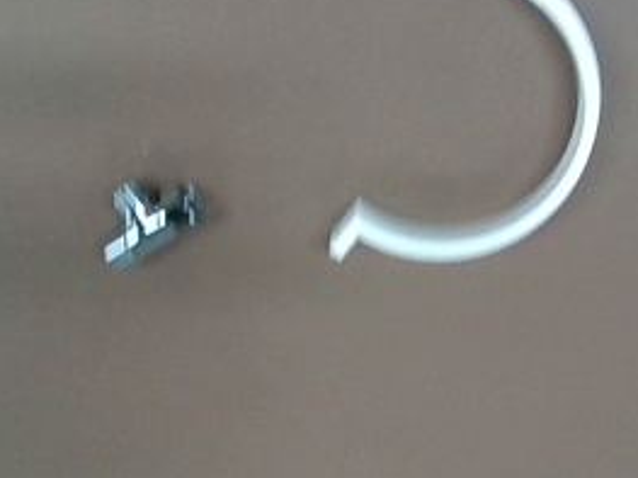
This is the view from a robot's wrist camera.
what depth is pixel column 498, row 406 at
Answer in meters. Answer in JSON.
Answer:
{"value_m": 0.551}
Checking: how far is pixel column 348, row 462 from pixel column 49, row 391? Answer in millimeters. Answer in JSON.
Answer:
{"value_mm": 185}
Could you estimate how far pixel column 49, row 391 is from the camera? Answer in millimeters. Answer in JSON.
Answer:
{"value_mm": 573}
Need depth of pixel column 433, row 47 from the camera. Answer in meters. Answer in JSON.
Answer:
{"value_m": 0.490}
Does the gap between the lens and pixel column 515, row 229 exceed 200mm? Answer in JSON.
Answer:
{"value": true}
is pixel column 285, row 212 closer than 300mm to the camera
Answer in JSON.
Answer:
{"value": false}
